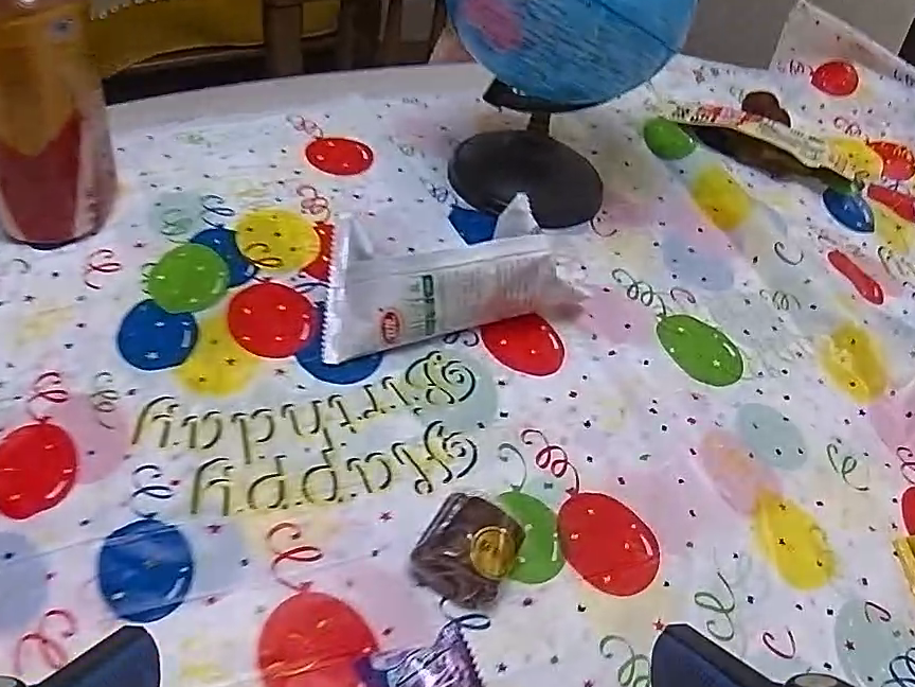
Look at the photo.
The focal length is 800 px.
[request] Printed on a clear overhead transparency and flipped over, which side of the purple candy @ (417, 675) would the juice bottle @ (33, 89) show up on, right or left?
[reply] right
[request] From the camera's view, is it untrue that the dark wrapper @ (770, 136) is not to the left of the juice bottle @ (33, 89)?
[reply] no
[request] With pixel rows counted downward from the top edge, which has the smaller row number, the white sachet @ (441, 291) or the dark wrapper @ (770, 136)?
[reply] the dark wrapper
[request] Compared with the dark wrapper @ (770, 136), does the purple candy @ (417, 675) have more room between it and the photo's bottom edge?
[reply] no
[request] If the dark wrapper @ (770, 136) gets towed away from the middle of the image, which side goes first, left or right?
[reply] right
